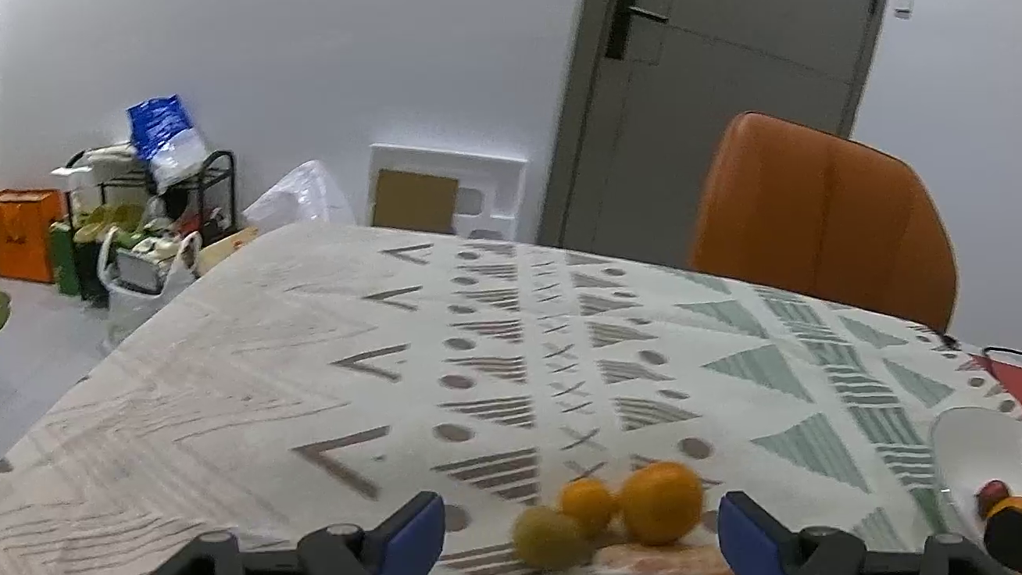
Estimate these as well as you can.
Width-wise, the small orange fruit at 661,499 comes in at three centimetres.
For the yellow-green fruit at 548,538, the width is three centimetres.
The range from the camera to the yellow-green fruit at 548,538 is twenty-two centimetres.
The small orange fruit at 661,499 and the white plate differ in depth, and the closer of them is the small orange fruit.
